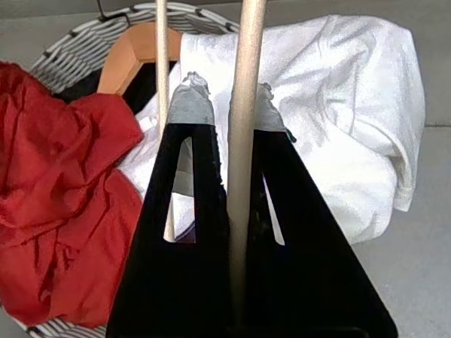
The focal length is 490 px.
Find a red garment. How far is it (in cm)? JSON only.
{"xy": [44, 209], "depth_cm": 42.1}
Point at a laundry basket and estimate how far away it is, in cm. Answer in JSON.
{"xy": [74, 56], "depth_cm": 59.6}
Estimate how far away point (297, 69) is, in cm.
34.5
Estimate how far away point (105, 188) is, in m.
0.442
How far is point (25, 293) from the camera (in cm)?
41.8
